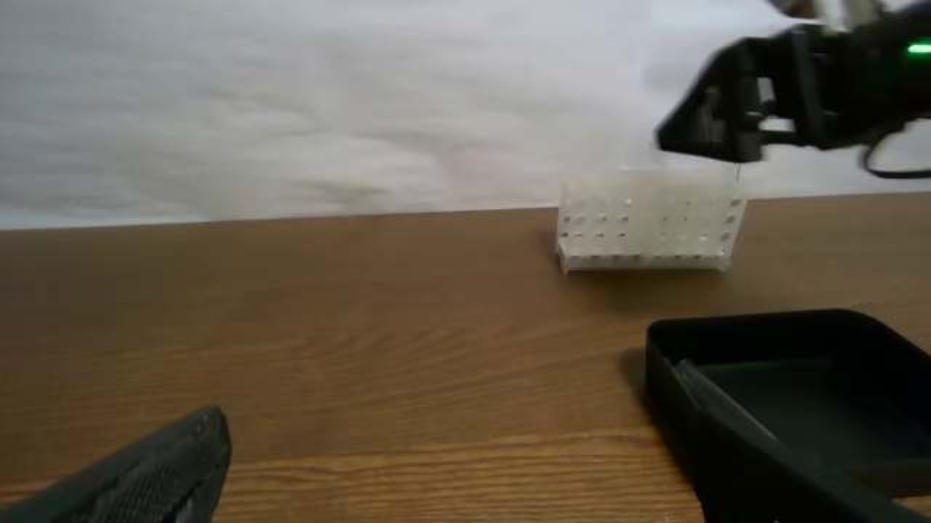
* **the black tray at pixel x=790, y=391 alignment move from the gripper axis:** 242 mm to the right / 165 mm down
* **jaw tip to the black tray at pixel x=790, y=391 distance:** 357 mm
